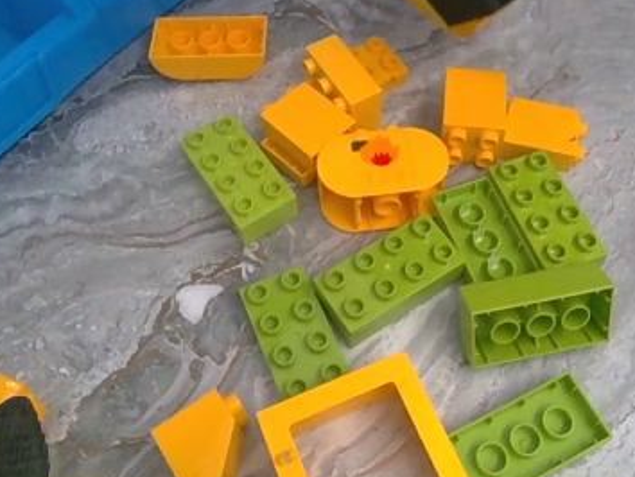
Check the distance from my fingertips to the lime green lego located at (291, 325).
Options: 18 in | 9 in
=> 9 in
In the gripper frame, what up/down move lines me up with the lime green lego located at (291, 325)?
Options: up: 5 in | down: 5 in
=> down: 5 in
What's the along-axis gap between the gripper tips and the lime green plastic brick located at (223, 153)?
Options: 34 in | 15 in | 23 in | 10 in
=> 10 in
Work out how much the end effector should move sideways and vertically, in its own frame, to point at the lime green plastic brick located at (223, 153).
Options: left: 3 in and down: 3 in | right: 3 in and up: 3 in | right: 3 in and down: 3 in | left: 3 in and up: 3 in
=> left: 3 in and down: 3 in
